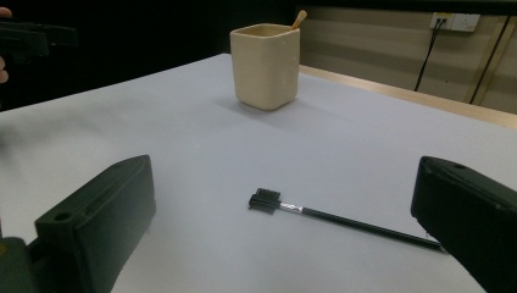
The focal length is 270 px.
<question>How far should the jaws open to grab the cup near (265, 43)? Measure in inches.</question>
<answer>3.8</answer>
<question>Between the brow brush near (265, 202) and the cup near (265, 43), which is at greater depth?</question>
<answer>cup</answer>
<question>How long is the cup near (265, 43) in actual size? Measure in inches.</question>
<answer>5.5</answer>
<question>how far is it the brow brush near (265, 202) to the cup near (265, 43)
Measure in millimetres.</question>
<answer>210</answer>
